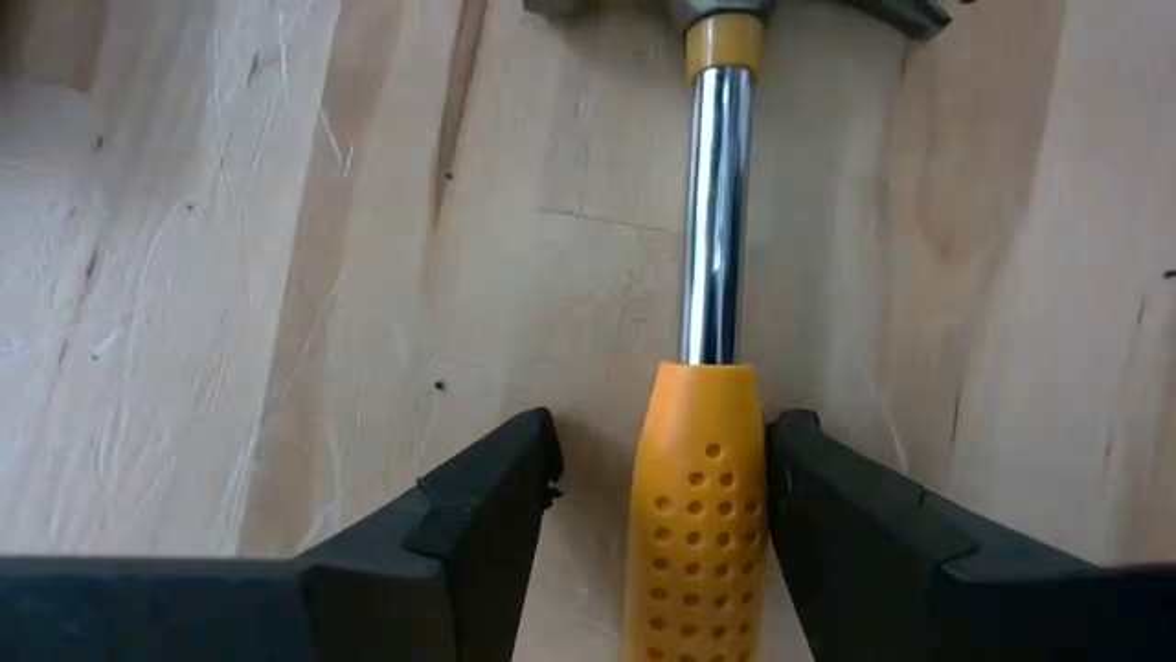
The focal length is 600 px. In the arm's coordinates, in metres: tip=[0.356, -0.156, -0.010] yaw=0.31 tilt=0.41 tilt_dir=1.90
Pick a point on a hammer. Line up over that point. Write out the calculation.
Hammer: pixel (708, 442)
Where the gripper would land: (647, 441)
Error right in the picture ≈ 0.008 m
Error up in the picture ≈ 0.002 m
Picture right, in the arm's axes = (cos(yaw), sin(yaw)) = (cos(0.31), sin(0.31)) = (0.952, 0.305)
Picture up, in the arm's axes = (-sin(yaw), cos(yaw)) = (-0.305, 0.952)
Move = error right · picture right + error up · picture up = 0.008 · (0.952, 0.305) + 0.002 · (-0.305, 0.952) = (0.007, 0.004) m
New position = tip + move = (0.356, -0.156) + (0.007, 0.004) = (0.363, -0.152) m
Length of the move = √(0.007² + 0.004²) = 0.008 m
Already lined up (within 0.02 m)? 0.008 < 0.02, so yes
